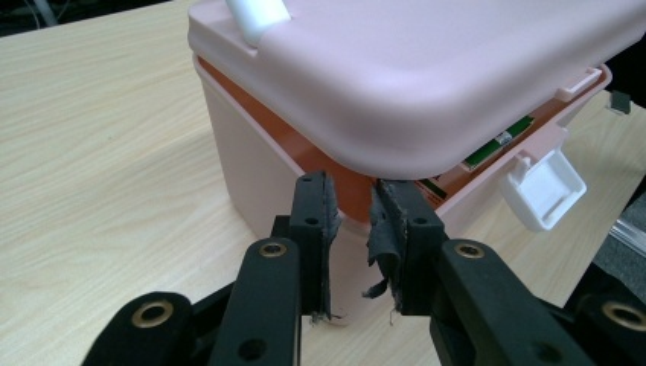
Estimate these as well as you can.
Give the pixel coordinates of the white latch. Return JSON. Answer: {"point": [543, 186]}
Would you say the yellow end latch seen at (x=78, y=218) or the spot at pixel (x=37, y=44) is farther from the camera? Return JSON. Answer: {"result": null}
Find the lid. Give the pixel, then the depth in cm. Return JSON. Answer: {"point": [427, 78], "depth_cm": 9.0}
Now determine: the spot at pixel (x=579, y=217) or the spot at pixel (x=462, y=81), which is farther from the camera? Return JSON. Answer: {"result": "spot at pixel (x=579, y=217)"}
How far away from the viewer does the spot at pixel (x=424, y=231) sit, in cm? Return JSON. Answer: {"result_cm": 7.5}
